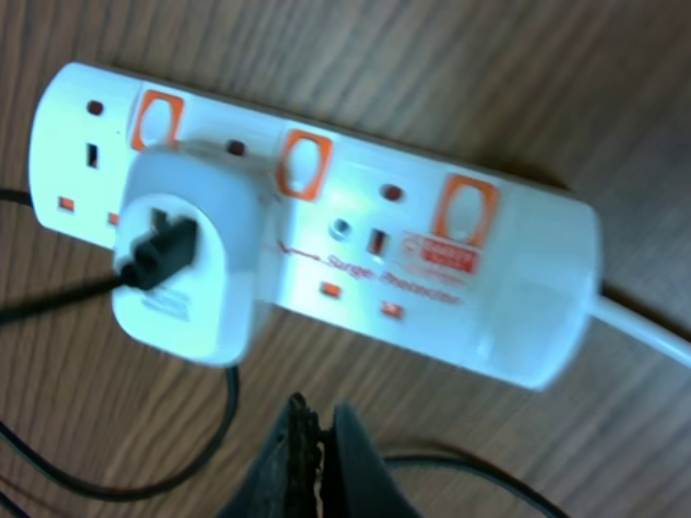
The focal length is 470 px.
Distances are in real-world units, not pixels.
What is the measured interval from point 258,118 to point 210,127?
17mm

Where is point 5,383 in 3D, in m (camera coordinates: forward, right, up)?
(0.250, -0.188, -0.069)

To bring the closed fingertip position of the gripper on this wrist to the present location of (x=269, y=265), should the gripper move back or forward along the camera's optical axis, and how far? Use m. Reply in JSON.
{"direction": "forward", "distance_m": 0.056}

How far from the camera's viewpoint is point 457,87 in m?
0.158

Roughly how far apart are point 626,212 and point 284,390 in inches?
6.05

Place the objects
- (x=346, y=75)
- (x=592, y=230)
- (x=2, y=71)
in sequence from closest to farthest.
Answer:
(x=592, y=230), (x=346, y=75), (x=2, y=71)

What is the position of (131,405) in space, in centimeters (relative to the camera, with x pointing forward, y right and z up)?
(23.4, -10.9, -7.5)

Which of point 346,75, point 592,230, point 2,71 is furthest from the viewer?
point 2,71

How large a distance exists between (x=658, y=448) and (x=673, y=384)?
0.094ft

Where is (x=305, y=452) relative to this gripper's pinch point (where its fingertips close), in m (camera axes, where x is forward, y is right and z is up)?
(-0.024, -0.003, 0.005)

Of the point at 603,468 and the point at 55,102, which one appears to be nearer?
the point at 55,102

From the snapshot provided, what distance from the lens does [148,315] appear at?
142mm

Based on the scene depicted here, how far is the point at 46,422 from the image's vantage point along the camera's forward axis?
252mm

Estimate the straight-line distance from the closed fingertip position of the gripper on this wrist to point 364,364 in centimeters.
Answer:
10.6

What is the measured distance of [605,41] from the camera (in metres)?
0.145

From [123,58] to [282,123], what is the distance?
7.7 cm

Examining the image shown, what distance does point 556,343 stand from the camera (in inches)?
5.99

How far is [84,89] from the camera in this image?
16.0 cm

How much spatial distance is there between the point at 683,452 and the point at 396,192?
0.153 metres

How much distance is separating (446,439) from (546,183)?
0.115 meters

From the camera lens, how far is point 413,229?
14.9cm

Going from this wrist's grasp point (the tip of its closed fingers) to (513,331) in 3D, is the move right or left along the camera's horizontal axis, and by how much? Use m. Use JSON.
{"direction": "right", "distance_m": 0.058}

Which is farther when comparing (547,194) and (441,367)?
(441,367)

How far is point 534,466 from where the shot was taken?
0.199 metres

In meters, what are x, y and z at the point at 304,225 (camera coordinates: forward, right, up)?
(0.156, -0.014, 0.011)

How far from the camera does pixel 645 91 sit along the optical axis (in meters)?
0.148
